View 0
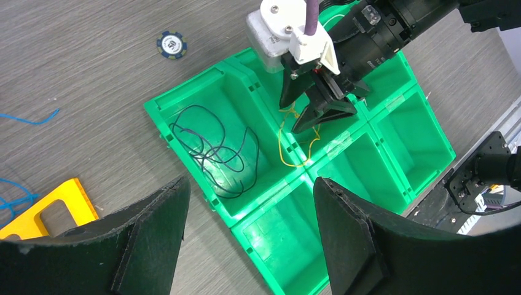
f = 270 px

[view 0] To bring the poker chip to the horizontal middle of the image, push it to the right.
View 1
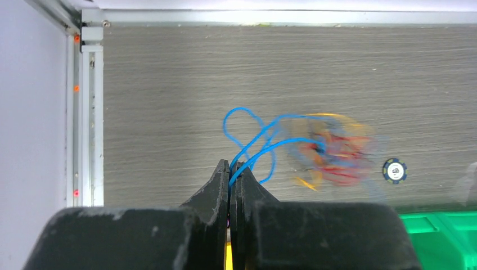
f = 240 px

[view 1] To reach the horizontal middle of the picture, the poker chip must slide left.
